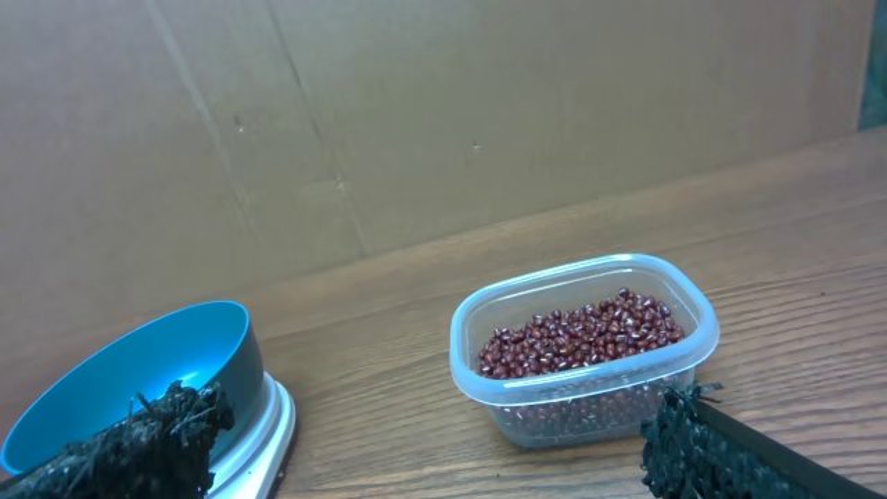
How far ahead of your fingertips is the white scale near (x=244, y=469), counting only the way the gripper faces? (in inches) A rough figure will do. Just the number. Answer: 6
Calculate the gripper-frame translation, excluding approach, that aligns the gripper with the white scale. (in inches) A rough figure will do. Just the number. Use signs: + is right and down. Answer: -5, +8
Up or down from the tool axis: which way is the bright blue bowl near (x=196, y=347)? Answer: down
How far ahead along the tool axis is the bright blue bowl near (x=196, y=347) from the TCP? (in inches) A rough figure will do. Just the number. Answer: 10
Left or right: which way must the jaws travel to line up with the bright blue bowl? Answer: left
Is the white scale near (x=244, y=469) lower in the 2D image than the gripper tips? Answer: yes
